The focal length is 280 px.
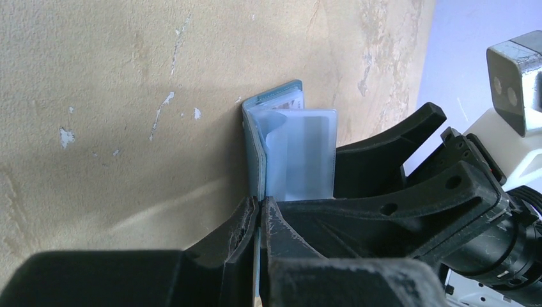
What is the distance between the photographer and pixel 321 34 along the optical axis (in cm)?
26.6

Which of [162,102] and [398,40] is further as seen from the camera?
[398,40]

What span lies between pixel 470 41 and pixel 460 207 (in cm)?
62.7

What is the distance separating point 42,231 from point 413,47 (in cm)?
60.0

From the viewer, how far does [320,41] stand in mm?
266

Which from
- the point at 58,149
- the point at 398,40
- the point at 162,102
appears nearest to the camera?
the point at 58,149

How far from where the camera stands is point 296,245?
0.081m

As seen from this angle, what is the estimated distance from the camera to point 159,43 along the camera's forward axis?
0.146m

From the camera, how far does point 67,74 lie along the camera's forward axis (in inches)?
4.62

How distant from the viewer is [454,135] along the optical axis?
175 millimetres

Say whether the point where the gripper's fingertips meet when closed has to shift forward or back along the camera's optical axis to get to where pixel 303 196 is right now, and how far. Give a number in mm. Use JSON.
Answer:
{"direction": "forward", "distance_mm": 54}

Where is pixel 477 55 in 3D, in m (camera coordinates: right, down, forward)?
(0.434, -0.216, 0.582)

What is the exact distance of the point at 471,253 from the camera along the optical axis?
6.28 inches

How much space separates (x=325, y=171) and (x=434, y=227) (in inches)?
3.32

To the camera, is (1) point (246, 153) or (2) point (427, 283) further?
(1) point (246, 153)

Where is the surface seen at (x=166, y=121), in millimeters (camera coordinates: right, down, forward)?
(-63, -20, 159)

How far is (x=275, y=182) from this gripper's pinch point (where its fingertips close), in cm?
2.9

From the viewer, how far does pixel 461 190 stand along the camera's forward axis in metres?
0.125

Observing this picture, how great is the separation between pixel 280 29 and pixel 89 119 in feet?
0.503

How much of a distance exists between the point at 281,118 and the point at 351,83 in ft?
0.623

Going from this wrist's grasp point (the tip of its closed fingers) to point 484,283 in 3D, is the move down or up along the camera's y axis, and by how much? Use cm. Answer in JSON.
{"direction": "down", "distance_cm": 5.6}

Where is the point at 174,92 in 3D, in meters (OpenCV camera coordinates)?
(-0.058, -0.037, 0.159)

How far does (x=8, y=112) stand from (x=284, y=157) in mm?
140

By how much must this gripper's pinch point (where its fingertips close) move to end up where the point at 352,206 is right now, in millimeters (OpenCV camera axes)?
(51, 4, 7)

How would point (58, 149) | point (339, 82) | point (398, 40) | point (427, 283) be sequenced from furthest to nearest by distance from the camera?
1. point (398, 40)
2. point (339, 82)
3. point (58, 149)
4. point (427, 283)

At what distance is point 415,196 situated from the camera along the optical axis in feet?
0.459

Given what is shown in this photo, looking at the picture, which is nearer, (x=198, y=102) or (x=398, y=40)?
(x=198, y=102)
